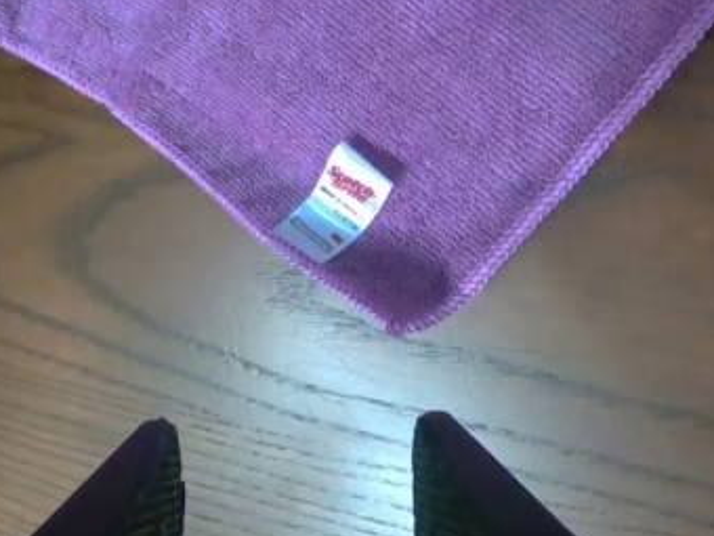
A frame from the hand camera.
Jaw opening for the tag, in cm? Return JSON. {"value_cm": 2.0}
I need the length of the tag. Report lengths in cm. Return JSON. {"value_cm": 3.3}
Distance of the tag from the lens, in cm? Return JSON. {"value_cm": 21.1}
